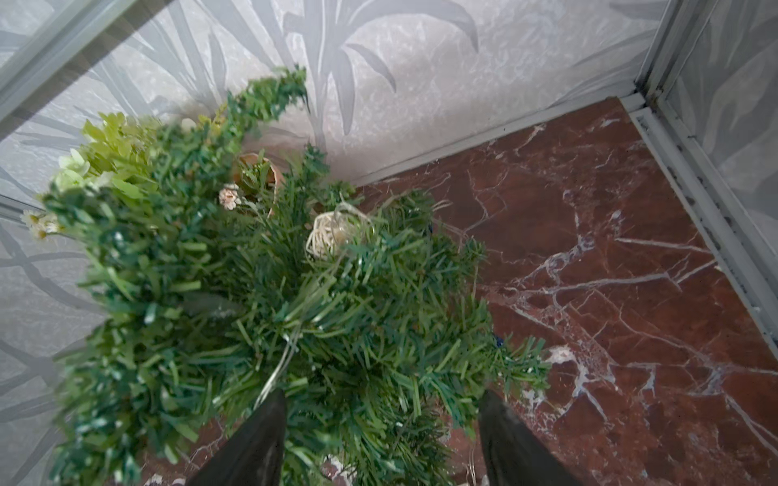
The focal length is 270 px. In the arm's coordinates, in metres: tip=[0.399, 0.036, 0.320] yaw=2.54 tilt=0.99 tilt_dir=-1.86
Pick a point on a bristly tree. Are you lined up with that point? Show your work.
Bristly tree: at (358, 390)
Where the gripper would land if it went straight down: (436, 396)
Gap right in the image ≈ -0.036 m
Gap up in the image ≈ 0.002 m
Image right, in the arm's axes = (cos(yaw), sin(yaw)) = (cos(2.54), sin(2.54)) = (-0.824, 0.566)
Image up, in the arm's axes = (-sin(yaw), cos(yaw)) = (-0.566, -0.824)
Move = gap right × image right + gap up × image up = -0.036 × (-0.824, 0.566) + 0.002 × (-0.566, -0.824) = (0.029, -0.022) m
Goal = tip + move = (0.399, 0.036) + (0.029, -0.022) = (0.428, 0.014) m
Distance to move = √(0.029² + (-0.022)²) = 0.036 m
Lined up (within 0.02 m)? 0.036 ≥ 0.02, so no
